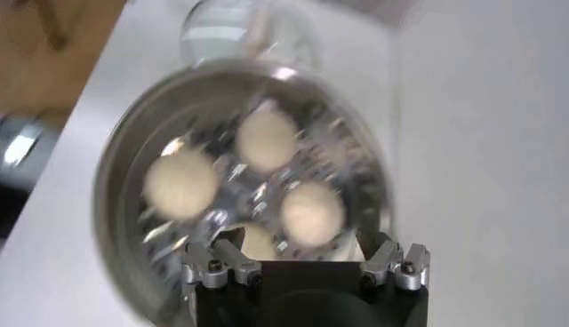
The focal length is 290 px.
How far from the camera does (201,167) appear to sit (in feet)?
1.026

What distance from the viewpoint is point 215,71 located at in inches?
12.39

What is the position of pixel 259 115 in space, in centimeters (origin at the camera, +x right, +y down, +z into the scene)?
(-3.4, -6.0, 35.0)

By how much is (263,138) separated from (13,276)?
37.8 cm

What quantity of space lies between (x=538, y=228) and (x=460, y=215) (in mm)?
213

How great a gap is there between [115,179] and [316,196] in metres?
0.205

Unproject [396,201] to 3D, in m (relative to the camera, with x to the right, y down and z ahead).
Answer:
(0.217, 0.072, 0.577)

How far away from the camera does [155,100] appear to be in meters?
0.289

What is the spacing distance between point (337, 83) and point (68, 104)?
110.0 centimetres

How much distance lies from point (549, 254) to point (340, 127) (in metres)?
0.638

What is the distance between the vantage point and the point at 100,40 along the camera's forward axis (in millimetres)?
1255

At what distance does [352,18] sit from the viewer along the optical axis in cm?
72.2

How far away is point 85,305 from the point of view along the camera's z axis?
390 mm

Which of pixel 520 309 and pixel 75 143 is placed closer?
pixel 75 143

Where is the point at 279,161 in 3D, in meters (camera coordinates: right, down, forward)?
(-0.010, -0.004, 0.348)

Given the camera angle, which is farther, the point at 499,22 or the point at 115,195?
the point at 499,22

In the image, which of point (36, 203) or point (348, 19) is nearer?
point (36, 203)

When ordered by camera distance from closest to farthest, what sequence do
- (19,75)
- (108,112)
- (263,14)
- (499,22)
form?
1. (108,112)
2. (263,14)
3. (499,22)
4. (19,75)

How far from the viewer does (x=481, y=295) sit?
0.562m

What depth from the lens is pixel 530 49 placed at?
33.86 inches

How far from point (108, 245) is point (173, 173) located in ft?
0.286

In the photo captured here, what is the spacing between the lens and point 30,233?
1.312 ft

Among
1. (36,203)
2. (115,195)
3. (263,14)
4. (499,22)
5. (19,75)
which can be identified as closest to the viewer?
(115,195)
